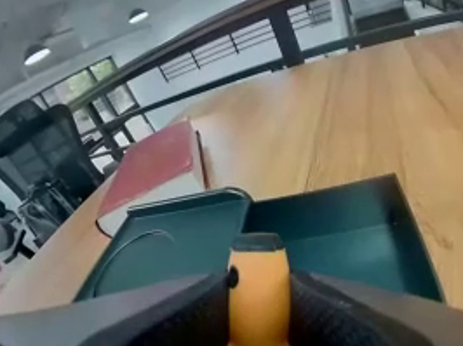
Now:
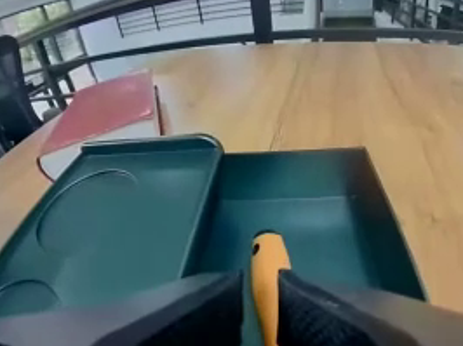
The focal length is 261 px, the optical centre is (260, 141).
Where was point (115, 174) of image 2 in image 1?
[156, 235]
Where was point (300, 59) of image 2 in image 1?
[330, 77]
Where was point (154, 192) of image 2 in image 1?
[190, 249]
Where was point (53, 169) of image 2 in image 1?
[110, 228]
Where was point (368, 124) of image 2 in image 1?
[405, 134]
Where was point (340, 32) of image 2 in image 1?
[372, 34]
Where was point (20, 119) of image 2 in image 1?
[83, 177]
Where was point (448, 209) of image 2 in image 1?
out of view
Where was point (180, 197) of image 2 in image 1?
[214, 251]
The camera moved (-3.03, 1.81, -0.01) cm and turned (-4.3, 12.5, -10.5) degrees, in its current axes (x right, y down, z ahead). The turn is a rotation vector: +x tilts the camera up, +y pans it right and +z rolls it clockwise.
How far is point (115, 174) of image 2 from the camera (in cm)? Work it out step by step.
In image 1: (156, 235)
Lens distortion: too large to triangulate
Depth ≈ 19.1 cm
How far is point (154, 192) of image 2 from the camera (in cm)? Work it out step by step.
In image 1: (190, 249)
Lens distortion: too large to triangulate
Depth ≈ 17.1 cm
